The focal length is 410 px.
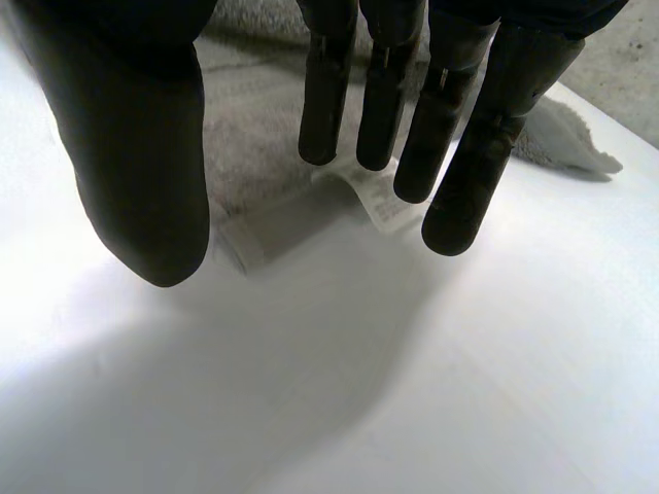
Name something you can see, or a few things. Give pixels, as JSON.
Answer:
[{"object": "little white label", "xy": [383, 204]}]

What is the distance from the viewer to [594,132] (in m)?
0.485

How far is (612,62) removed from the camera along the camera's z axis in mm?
520

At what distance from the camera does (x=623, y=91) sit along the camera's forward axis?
52.1 centimetres

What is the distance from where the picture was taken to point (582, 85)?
0.549 meters

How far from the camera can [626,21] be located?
1.633 ft

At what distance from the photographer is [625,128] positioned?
1.744 feet
